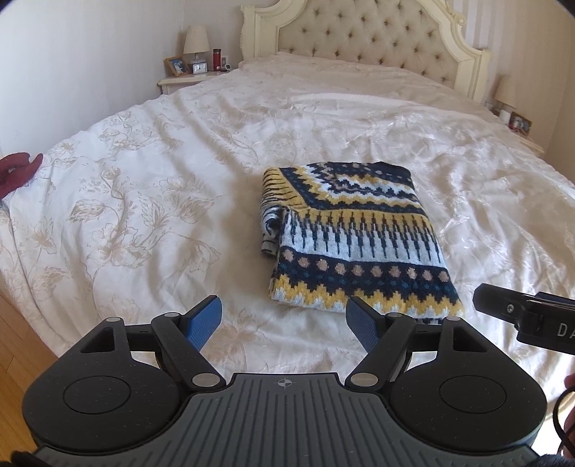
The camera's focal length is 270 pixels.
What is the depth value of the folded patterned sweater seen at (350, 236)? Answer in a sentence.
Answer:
The folded patterned sweater seen at (350, 236) is at a depth of 27.0 cm.
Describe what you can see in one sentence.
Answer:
A folded navy, yellow and pale patterned knit item lies on a bed with a pale floral cover and a tufted headboard, with lamps on either side and black gripper fingers in the foreground.
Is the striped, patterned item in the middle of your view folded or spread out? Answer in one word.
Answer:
Folded
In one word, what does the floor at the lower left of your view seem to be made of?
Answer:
Wood
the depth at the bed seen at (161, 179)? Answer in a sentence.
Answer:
The bed seen at (161, 179) appears at a camera distance of 40.7 cm.
